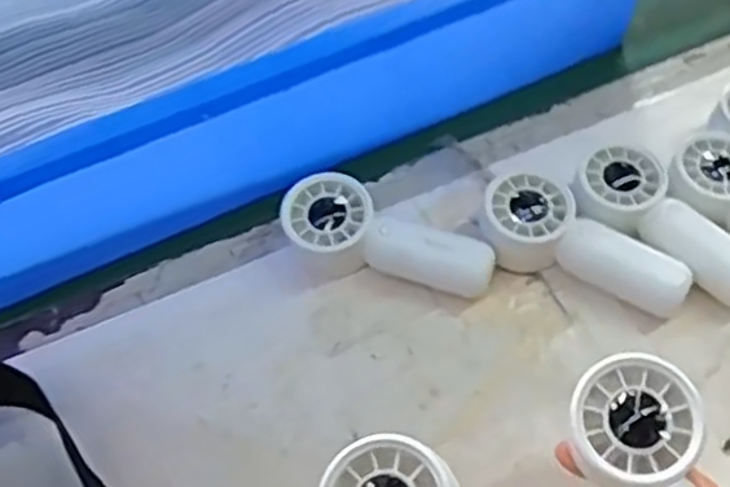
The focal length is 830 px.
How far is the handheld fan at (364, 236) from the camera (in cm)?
43.4
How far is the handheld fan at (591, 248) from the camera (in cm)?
43.1
